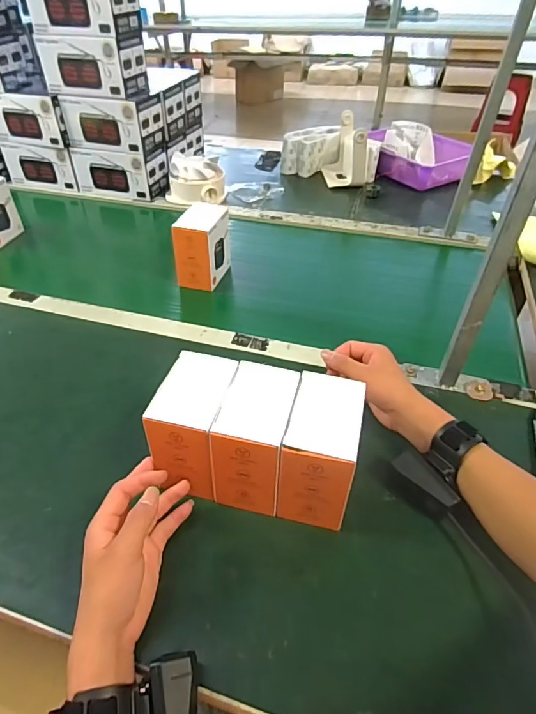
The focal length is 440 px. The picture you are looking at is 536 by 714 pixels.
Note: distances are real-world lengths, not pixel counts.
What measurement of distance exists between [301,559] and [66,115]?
3.271ft

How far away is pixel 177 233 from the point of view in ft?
2.327

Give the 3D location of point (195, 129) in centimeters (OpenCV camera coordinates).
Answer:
(-18.7, -57.5, 114.3)

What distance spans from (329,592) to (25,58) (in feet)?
3.941

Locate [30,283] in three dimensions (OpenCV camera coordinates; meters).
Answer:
(-0.656, -0.202, 1.202)

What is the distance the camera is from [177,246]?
72.2 centimetres

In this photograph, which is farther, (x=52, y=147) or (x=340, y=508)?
(x=52, y=147)

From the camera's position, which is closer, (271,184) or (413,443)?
(413,443)

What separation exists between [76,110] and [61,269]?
411 mm

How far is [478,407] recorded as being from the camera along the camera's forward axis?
565 mm

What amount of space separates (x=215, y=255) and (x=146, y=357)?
235 mm

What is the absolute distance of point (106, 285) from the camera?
3.826 ft

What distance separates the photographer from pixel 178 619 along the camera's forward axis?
1.196 ft

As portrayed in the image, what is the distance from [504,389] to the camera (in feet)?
1.901

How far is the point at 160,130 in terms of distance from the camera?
98.8 centimetres

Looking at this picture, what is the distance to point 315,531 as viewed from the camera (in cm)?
43.1

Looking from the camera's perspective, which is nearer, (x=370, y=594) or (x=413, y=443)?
(x=370, y=594)

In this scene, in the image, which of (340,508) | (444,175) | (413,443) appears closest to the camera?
(340,508)

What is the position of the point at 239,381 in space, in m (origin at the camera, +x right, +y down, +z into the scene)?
(-0.029, 0.025, 0.432)

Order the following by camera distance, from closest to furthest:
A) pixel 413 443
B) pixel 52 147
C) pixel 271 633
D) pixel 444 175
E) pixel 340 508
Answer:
pixel 271 633 → pixel 340 508 → pixel 413 443 → pixel 52 147 → pixel 444 175

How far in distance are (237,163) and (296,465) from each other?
1000 millimetres

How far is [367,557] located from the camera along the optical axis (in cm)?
41.5

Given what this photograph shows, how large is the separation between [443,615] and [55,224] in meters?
1.156
